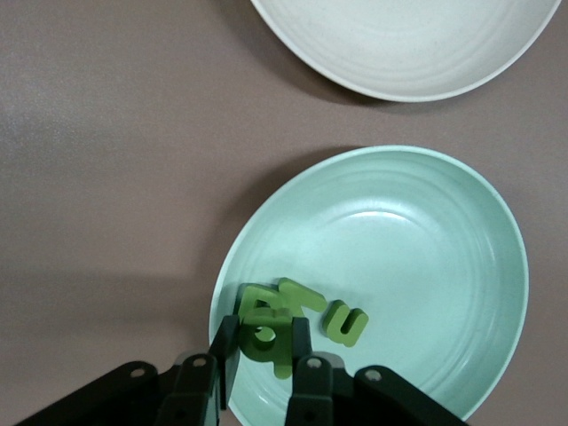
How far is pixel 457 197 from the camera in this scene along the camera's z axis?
0.207m

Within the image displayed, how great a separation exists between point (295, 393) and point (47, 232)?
15.6cm

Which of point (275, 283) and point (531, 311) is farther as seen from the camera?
point (531, 311)

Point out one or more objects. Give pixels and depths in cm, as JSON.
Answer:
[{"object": "green letter", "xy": [266, 341], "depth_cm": 15.7}]

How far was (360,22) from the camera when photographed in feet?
0.619

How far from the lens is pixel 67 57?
0.166 metres

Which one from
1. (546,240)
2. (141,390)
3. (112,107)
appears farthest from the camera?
(546,240)

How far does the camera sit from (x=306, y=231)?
20.0 centimetres

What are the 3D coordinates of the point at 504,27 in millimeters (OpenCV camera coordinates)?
(124, -108, 194)

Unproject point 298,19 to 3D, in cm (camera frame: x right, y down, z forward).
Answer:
(0.6, -10.2, 17.7)

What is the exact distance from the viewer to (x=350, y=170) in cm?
18.7

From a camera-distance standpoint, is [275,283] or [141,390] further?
[275,283]

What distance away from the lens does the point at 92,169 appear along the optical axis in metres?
0.177

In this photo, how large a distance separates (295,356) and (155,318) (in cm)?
10.6

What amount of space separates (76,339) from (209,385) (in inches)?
5.10

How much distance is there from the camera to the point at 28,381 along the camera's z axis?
0.618 ft

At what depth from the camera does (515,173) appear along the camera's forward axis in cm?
23.1

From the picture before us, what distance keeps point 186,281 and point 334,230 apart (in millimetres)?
91
